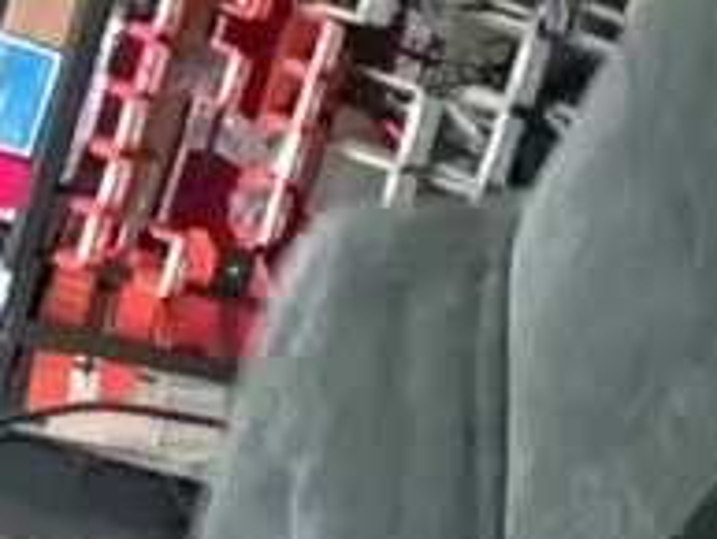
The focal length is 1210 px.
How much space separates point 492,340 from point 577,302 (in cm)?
1.5

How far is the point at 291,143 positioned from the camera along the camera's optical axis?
2231 mm

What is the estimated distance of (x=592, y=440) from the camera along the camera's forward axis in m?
0.131

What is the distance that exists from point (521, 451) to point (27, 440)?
519mm

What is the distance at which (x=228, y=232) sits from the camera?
7.573ft

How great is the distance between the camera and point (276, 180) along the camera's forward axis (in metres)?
2.246

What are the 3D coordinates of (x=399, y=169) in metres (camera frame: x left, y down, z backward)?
(-0.079, -0.177, -2.183)

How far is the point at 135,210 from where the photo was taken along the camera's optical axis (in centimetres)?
225.6

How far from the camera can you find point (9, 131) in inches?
84.98

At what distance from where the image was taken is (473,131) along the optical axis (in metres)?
2.213

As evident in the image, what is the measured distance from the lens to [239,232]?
2299 millimetres

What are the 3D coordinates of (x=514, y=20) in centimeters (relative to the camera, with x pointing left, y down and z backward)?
(-28.4, -45.4, -219.3)

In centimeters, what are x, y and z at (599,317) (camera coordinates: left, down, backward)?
(-2.7, 0.5, -13.4)

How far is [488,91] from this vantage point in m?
2.204
